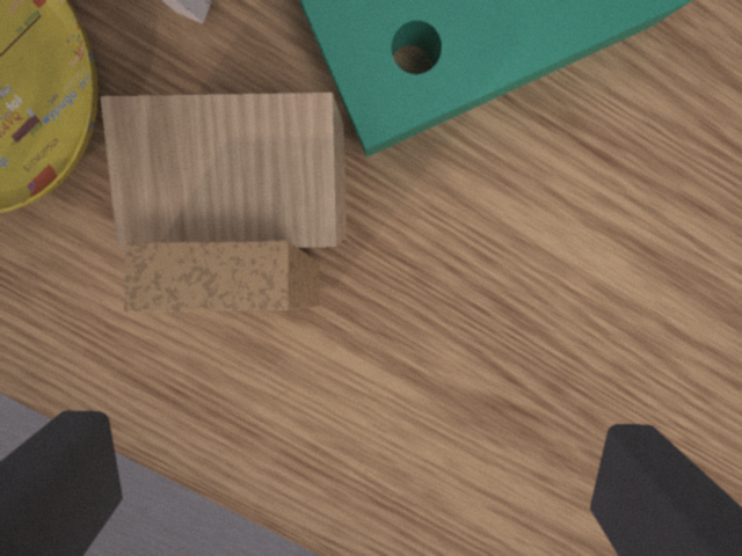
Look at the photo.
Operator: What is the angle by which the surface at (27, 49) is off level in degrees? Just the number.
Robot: 0
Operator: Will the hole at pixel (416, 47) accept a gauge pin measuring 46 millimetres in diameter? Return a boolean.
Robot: False
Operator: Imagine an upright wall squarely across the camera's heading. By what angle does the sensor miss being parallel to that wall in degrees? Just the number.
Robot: 81
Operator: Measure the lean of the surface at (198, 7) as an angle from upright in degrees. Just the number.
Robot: 12
